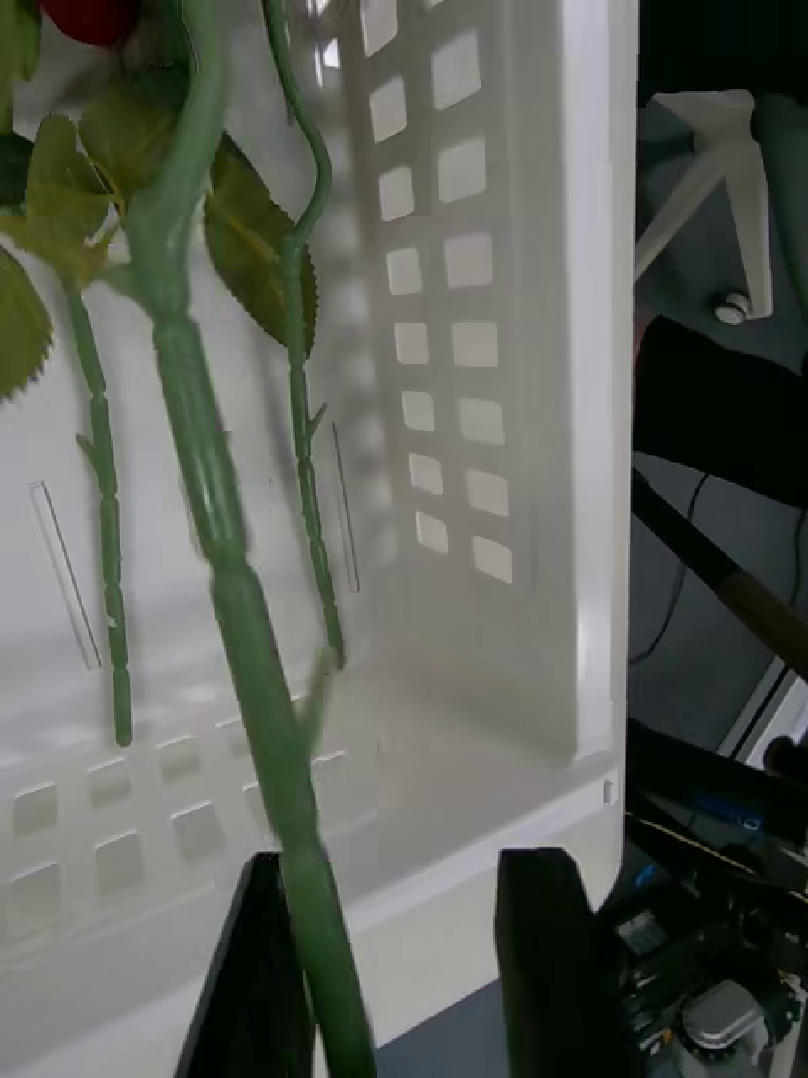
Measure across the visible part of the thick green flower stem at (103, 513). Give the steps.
Physical size: about 16.4 cm
Edges: (76, 292), (132, 737)
Size in pixels = sqrt((132 - 76)^2 + (737 - 292)^2) = 449 px
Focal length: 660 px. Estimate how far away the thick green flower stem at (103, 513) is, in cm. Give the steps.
Depth = focal length * physical size / size in pixels = 660 * 16.4 / 449 = 24.1 cm
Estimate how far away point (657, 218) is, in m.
1.07
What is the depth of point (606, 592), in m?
0.21
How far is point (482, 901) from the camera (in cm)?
39.7
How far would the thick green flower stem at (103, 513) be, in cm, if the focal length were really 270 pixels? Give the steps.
Depth = focal length * physical size / size in pixels = 270 * 16.4 / 449 = 9.9 cm
